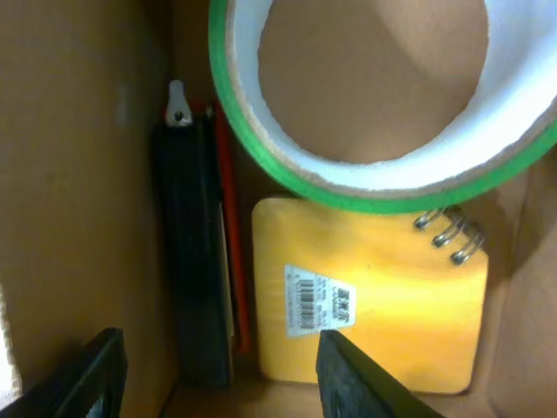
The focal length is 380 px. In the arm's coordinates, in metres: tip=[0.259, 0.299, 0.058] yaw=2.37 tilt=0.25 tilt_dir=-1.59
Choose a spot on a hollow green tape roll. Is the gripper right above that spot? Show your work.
Hollow green tape roll: pixel (549, 81)
Spot straight below the gripper: (247, 264)
Error right in the picture ≈ 0.072 m
Error up in the picture ≈ 0.064 m
Picture right, in the arm's axes = (cos(yaw), sin(yaw)) = (cos(2.37), sin(2.37)) = (-0.717, 0.697)
Picture up, in the arm's axes = (-sin(yaw), cos(yaw)) = (-0.697, -0.717)
Move = error right × picture right + error up × picture up = 0.072 × (-0.717, 0.697) + 0.064 × (-0.697, -0.717) = (-0.096, 0.004) m
Target = tip + move = (0.259, 0.299) + (-0.096, 0.004) = (0.163, 0.303) m
Length of the move = √((-0.096)² + 0.004²) = 0.096 m
Lined up (within 0.02 m)? 0.096 ≥ 0.02, so no
